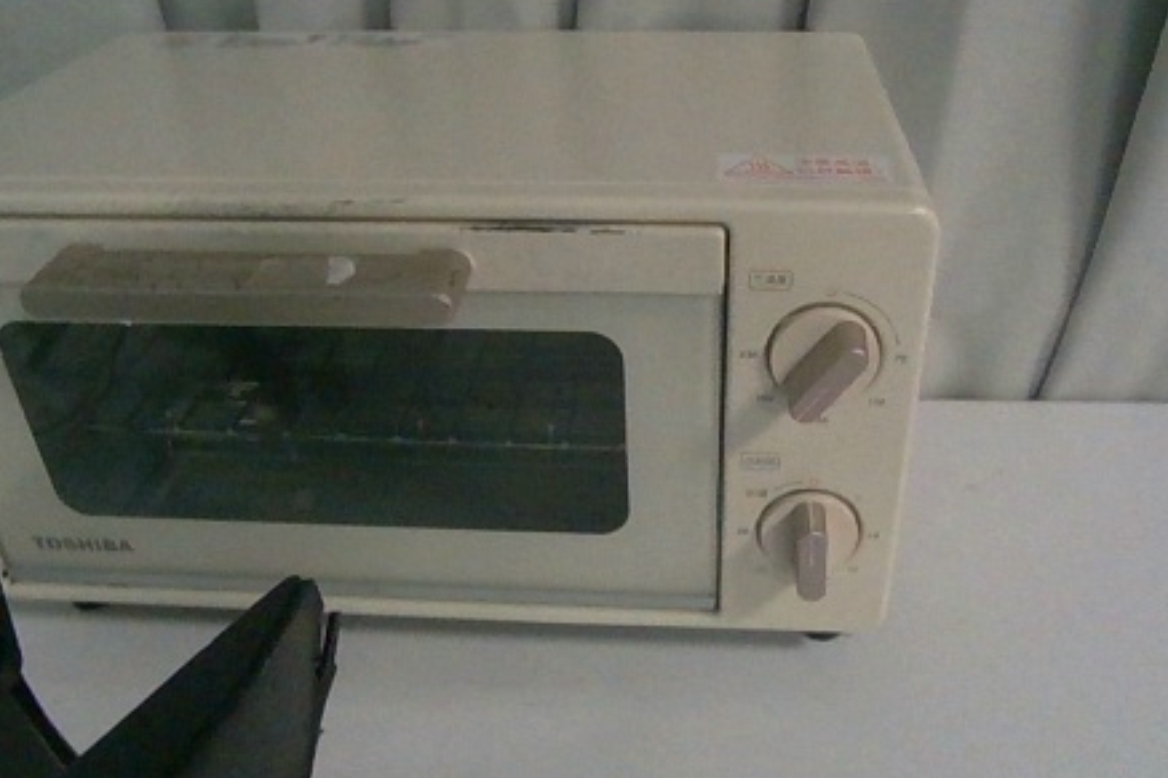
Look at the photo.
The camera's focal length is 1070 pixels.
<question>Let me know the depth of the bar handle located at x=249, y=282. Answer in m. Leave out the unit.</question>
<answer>0.317</answer>
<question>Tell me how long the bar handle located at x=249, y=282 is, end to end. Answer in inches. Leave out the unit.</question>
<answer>5.3</answer>
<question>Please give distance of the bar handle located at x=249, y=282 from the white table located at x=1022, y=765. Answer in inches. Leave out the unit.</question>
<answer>12.7</answer>
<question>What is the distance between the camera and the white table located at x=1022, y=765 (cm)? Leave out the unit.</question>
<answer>39.3</answer>
